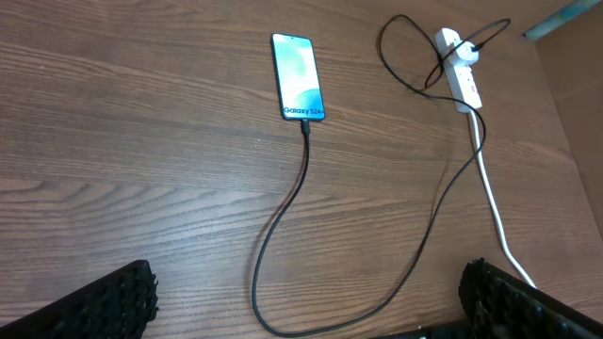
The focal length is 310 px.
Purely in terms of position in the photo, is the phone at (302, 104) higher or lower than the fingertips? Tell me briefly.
In the photo, the phone at (302, 104) appears higher than the fingertips.
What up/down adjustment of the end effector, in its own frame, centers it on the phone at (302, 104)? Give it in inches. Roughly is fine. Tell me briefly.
It's 2 in down in the gripper's frame.
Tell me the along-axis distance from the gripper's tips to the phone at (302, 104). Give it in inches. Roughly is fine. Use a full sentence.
The remaining forward travel before the fingers are even with the phone at (302, 104) is 16 in.
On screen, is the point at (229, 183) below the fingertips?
No.
